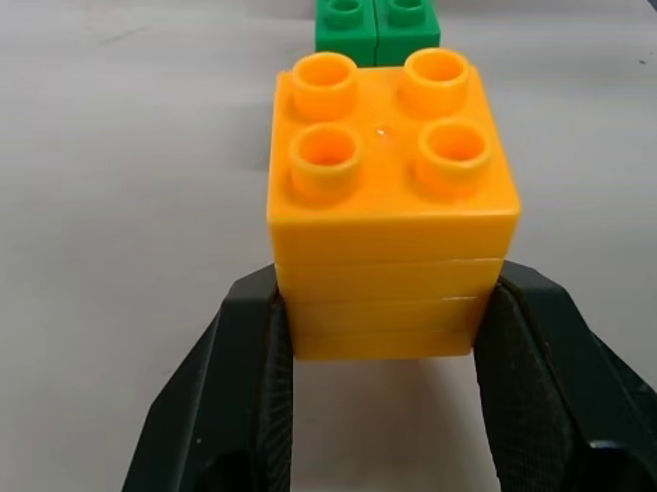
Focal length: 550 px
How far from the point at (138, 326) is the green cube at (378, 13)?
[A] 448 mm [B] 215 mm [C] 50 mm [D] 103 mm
[D] 103 mm

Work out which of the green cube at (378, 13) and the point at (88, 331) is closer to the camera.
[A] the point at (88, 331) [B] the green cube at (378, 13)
[A] the point at (88, 331)

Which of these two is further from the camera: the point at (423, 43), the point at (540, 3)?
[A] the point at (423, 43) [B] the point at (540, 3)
[B] the point at (540, 3)

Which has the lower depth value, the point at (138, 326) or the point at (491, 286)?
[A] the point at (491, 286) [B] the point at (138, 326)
[A] the point at (491, 286)

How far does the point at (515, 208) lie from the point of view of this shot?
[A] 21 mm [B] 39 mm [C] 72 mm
[C] 72 mm

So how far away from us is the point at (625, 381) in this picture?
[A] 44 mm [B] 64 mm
[B] 64 mm

